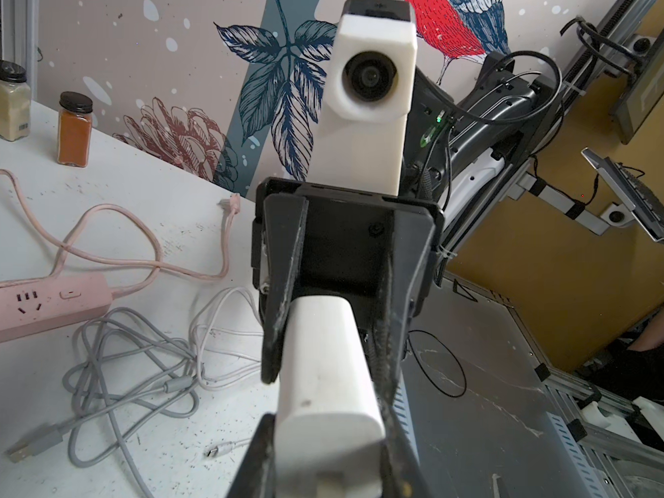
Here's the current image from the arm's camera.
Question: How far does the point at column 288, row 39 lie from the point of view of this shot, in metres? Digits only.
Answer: 0.648

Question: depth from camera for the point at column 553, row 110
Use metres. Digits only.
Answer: 0.391

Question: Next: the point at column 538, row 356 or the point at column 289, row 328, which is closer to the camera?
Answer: point at column 289, row 328

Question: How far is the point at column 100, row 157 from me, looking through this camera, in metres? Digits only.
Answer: 0.604

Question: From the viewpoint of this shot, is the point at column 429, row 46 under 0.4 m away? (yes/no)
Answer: No

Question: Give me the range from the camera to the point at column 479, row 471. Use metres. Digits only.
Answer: 0.498

